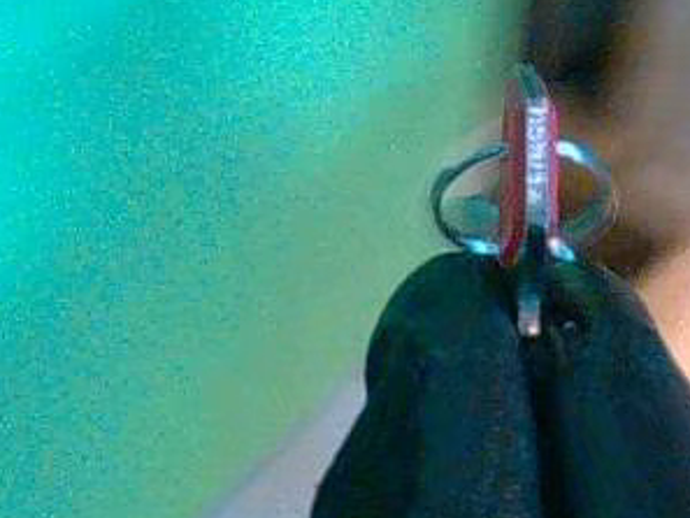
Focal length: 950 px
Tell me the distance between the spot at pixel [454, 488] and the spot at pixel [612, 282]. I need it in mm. That's roughly 30 mm.
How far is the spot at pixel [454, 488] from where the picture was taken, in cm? Around 6.2 cm.
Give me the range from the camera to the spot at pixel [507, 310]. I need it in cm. That's 8.0 cm.
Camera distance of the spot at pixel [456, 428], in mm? Looks like 66 mm.
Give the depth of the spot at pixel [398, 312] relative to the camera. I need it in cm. Approximately 8.4 cm.
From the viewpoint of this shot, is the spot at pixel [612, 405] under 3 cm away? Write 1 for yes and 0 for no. 0
